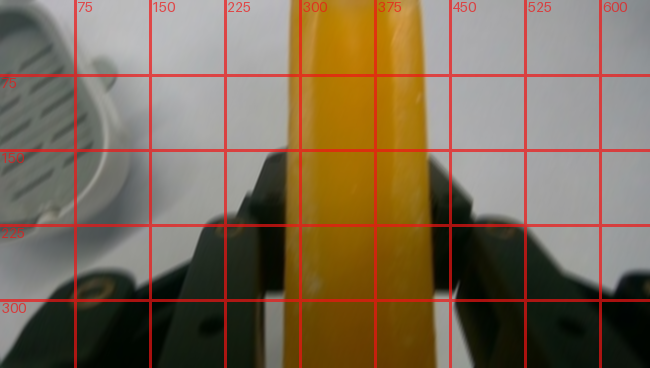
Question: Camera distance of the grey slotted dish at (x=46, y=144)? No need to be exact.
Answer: Maybe 17 cm.

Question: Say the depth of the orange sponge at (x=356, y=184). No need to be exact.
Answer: It's 7 cm away.

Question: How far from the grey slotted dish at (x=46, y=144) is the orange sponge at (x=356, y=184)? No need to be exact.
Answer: About 18 cm.

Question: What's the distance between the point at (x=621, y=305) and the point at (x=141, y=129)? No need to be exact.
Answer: Best guess: 24 cm.

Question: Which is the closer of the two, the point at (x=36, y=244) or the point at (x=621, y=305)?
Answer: That would be the point at (x=621, y=305).

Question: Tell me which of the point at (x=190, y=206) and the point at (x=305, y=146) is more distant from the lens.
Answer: It would be the point at (x=190, y=206).

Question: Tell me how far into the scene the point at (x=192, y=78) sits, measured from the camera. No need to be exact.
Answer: About 23 cm from the camera.

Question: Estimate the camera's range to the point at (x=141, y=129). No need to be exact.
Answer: About 22 cm from the camera.

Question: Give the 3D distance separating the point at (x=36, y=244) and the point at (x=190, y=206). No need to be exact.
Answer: 9 cm

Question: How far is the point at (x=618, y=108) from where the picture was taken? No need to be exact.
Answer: It's 26 cm away.

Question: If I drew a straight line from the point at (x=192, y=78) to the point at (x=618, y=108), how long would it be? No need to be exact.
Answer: Around 32 cm.

